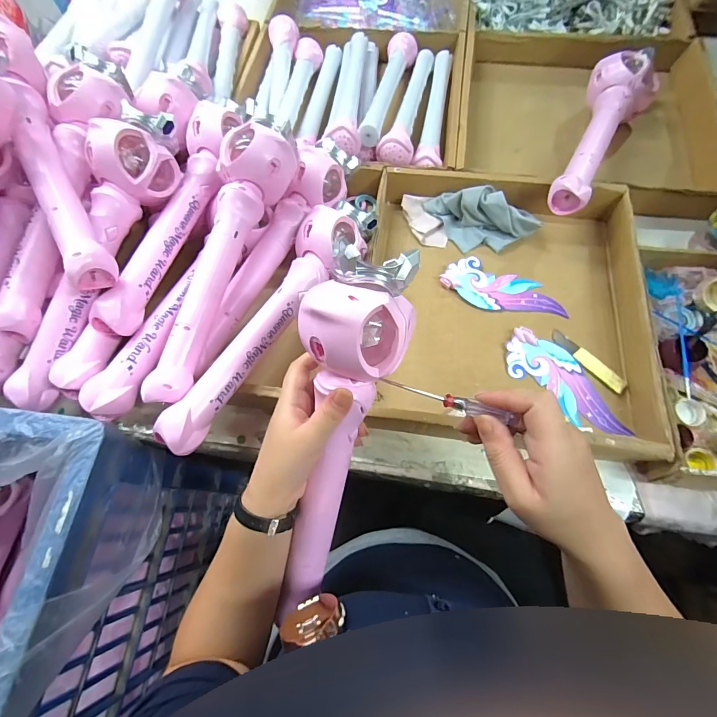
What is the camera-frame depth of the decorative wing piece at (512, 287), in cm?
52.0
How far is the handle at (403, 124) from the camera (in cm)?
61.6
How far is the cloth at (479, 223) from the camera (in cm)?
54.5
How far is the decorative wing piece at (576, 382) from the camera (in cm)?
46.3
